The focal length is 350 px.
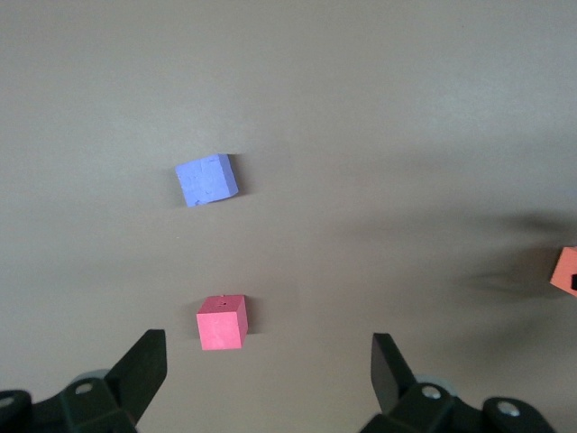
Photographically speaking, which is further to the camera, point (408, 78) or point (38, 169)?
point (38, 169)

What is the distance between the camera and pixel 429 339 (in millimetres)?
561

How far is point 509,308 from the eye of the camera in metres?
0.55

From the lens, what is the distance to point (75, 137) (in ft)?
1.71

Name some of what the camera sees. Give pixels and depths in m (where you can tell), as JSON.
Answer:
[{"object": "orange block", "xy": [566, 271]}, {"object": "pinkish-red cube", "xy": [222, 323], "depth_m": 0.505}, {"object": "purple-blue cube", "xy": [206, 179], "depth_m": 0.465}]

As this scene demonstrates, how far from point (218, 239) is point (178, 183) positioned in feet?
0.34

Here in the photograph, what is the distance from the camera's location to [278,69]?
48.9 cm

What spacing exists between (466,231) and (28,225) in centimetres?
68.2

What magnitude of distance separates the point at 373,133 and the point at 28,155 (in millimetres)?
521

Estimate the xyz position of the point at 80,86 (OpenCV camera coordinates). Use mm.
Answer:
(-307, -196, 505)

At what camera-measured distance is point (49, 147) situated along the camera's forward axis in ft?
1.72

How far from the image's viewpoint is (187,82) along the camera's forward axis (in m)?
0.50

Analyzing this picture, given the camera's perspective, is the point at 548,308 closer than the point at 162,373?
No

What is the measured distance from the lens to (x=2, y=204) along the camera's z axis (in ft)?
1.79

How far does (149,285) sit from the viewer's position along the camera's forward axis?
56.3 centimetres

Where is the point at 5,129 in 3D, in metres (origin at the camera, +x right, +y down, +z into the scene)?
(-0.429, -0.137, 0.521)

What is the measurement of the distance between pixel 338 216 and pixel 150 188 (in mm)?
289

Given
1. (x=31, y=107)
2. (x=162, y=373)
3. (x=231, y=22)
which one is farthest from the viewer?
(x=31, y=107)
